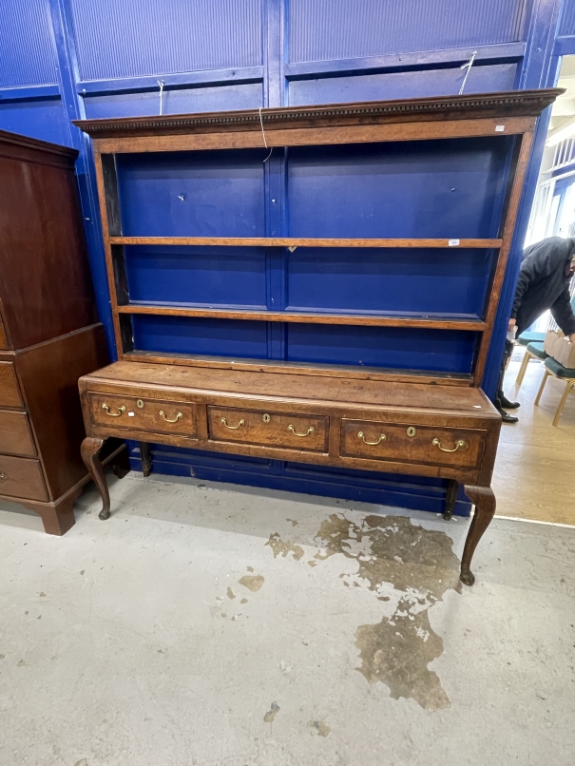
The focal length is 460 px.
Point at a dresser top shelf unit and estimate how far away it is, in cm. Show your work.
Position in the image: (315, 134)
Endpoints: (105, 233), (520, 191)
Size in pixels = √((520 − 105)² + (233 − 191)²) = 417 px
True size ≈ 174.6 cm
Depth = focal length × true size ÷ size in pixels = 460 × 174.6 ÷ 417 = 192.6 cm
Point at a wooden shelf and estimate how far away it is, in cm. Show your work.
Position in the image: (305, 242)
Endpoints: (108, 239), (499, 242)
Size in pixels = √((499 − 108)² + (242 − 239)²) = 391 px
True size ≈ 171.3 cm
Depth = focal length × true size ÷ size in pixels = 460 × 171.3 ÷ 391 = 201.5 cm
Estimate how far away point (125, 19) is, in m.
2.074
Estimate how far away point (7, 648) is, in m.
1.751
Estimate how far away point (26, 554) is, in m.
2.170
